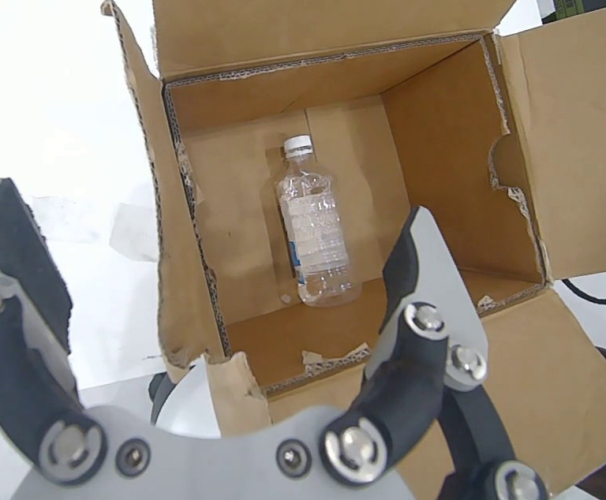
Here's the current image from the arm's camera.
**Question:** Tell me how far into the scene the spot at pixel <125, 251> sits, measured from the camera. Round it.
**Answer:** 15 inches.

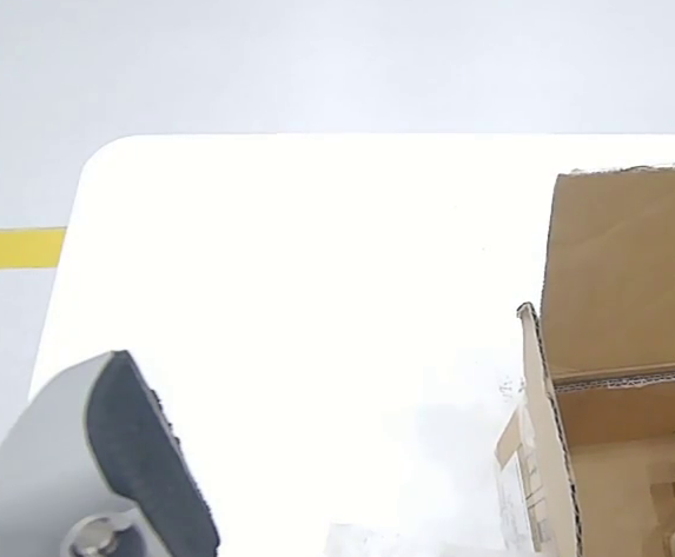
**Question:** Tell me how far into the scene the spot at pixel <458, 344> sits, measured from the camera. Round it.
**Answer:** 19 inches.

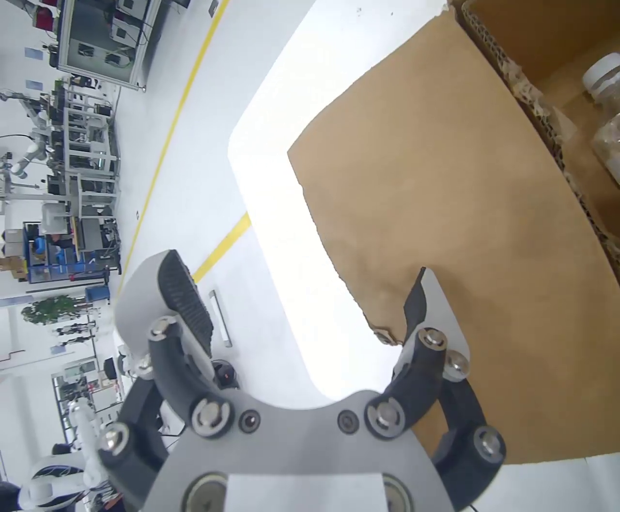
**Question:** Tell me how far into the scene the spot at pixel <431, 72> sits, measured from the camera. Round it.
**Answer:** 5 inches.

